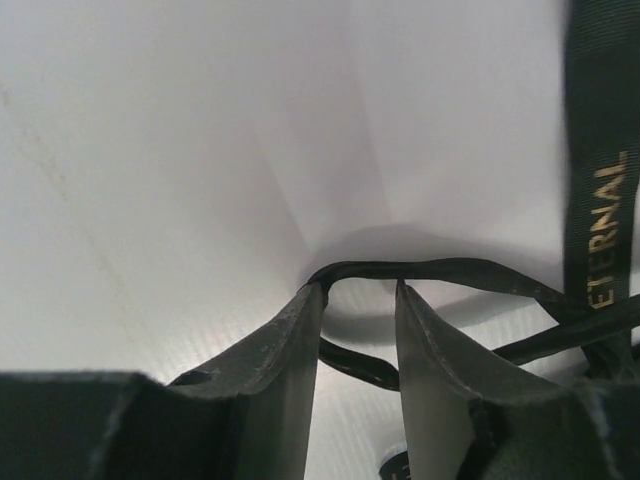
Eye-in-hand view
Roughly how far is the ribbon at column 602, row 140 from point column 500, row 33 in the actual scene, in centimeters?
They're about 4.8 cm apart.

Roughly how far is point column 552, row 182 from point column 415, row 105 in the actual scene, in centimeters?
They're about 5.3 cm apart.

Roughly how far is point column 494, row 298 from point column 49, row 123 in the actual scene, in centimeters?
They're about 15.5 cm apart.

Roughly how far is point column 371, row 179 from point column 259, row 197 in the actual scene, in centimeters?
They're about 3.6 cm apart.

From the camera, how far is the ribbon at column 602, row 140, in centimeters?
Its depth is about 12.8 cm.

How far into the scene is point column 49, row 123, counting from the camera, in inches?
Looks like 5.1 in.

